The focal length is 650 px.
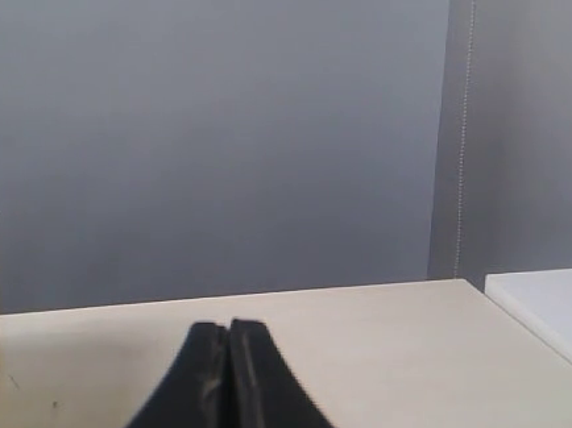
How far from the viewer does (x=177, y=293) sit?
1038 millimetres

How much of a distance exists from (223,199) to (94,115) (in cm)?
23.4

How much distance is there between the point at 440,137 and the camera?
3.756 ft

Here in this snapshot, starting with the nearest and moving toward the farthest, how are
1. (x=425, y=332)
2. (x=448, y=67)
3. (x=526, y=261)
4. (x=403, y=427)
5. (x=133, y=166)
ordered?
(x=403, y=427) → (x=425, y=332) → (x=133, y=166) → (x=448, y=67) → (x=526, y=261)

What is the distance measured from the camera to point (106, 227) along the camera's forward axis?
98.0cm

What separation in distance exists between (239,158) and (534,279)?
449 mm

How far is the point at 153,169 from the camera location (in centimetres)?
96.8

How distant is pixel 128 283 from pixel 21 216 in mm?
193

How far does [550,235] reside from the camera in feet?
4.109

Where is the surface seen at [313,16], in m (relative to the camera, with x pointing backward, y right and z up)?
(-0.954, 0.039, 0.291)

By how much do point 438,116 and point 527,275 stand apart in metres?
0.362

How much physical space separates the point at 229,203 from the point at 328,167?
16.6 centimetres

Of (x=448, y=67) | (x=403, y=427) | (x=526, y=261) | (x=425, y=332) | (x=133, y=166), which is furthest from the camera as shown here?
(x=526, y=261)

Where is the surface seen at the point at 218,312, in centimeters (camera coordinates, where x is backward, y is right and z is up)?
(-68.4, -7.2, -10.4)

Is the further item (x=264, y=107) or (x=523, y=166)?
(x=523, y=166)

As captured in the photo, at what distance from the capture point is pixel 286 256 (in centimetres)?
106.1

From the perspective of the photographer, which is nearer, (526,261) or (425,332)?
(425,332)

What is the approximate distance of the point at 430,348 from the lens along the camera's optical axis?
2.032 feet

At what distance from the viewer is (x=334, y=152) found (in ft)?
3.370

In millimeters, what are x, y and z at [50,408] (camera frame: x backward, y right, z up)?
(-516, -189, -157)

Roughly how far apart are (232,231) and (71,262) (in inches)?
10.02

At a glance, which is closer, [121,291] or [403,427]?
[403,427]

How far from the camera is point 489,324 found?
0.667 metres
